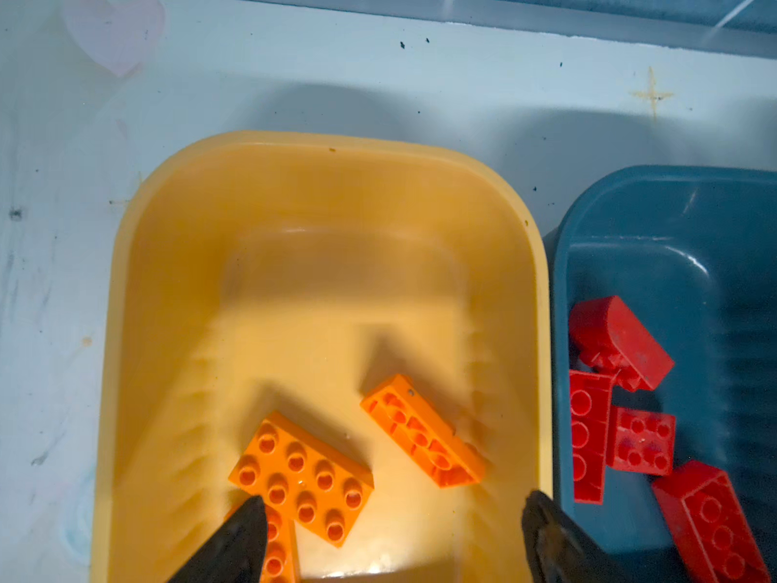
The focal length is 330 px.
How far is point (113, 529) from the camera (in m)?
0.111
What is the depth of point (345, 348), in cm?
18.5
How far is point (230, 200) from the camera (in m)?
0.150
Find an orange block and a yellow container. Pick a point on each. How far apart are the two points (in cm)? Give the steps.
Orange block: at (401, 411), depth ≈ 16.6 cm
Yellow container: at (320, 264), depth ≈ 18.6 cm
Offset in the image plane ≈ 8.6 cm
Depth offset = 18.6 - 16.6 = 2.0 cm
Straight-line distance = √(offset in the image plane² + depth offset²) = √(8.6² + 2.0²) = 8.8 cm
